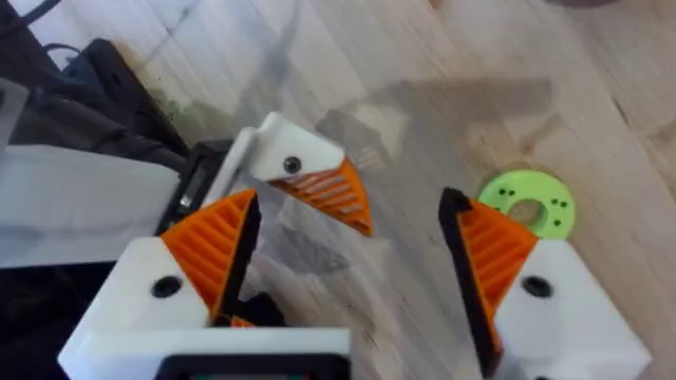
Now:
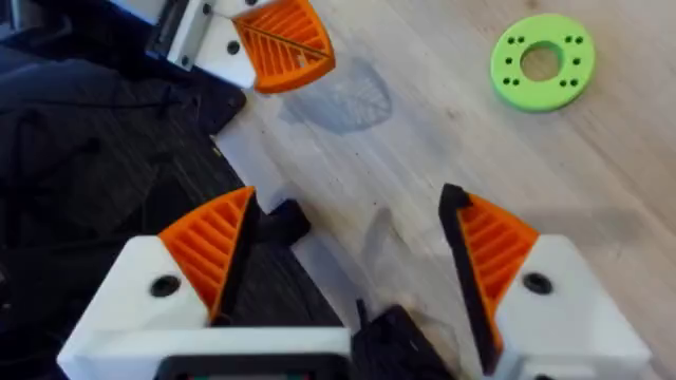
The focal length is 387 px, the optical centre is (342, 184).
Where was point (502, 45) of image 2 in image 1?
[493, 193]
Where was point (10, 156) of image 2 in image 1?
out of view
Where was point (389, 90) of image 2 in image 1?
[373, 206]
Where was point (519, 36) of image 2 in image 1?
[510, 189]
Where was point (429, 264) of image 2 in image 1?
[396, 364]
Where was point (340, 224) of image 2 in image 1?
[315, 322]
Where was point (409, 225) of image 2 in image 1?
[381, 331]
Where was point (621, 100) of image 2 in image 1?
[585, 254]
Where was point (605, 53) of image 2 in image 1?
[582, 210]
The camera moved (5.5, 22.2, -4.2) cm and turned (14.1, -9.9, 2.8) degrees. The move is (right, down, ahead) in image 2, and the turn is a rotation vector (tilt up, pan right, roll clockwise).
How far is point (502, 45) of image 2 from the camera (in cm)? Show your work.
Match in image 1: (493, 193)
Lens distortion: small
With the camera's turn undone = (493, 193) rotated by (-14.1, 9.9, -2.8) degrees = (587, 286)
Parallax in y = 286 - 45 = 241 px
Pixels from centre = 286 - 184 = 102 px
Depth = (focal length * move down - pixels from centre * move ahead) / parallax = (387 * 22.2 - 102 * (-4.2)) / 241 = (8591.4 - (-428.4)) / 241 = 9019.8 / 241 = 37.4 cm
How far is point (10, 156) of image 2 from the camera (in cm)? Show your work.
Match in image 1: out of view, so can't triangulate
Estimated depth ~ 171.3 cm
